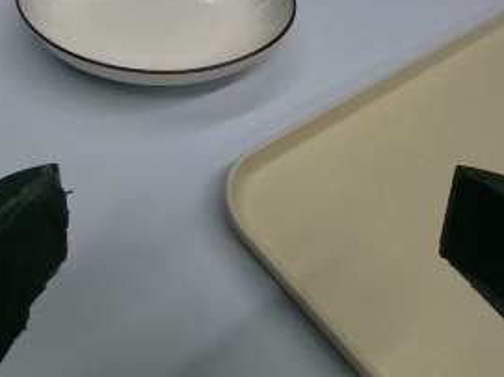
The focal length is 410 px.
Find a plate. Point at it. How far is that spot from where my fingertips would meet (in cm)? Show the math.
Where the fingertips would meet: at (252, 181), depth ~ 11.4 cm
Plate: at (159, 8), depth ~ 30.6 cm
Ahead = object depth - fingertip depth = 30.6 - 11.4 = 19.2 cm
Right of the fingertips ~ -5.4 cm
Down from the fingertips ~ -11.9 cm
Distance = sqrt(ahead**2 + right**2 + down**2) = sqrt(19.2**2 + (-5.4)**2 + (-11.9)**2) = 23.2 cm
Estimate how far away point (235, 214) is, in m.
0.184
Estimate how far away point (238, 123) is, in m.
0.242
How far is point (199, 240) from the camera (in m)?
0.189
